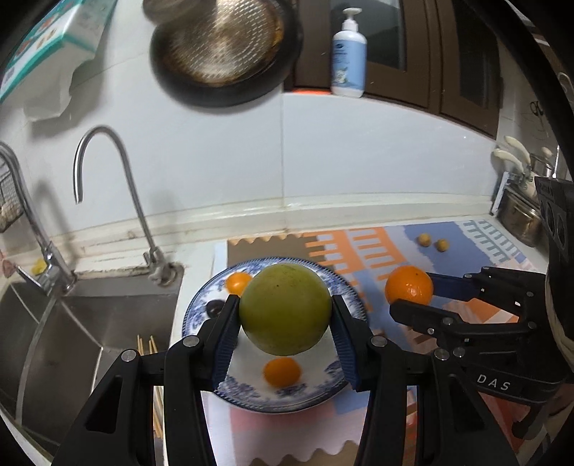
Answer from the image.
Input: Can you see the blue-and-white plate?
Output: Yes.
Input: I'm trying to tell which is farther from the camera, point column 422, row 174 or the large green fruit. Don't guess: give missing if it isn't shown.
Output: point column 422, row 174
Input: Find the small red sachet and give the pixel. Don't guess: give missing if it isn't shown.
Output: missing
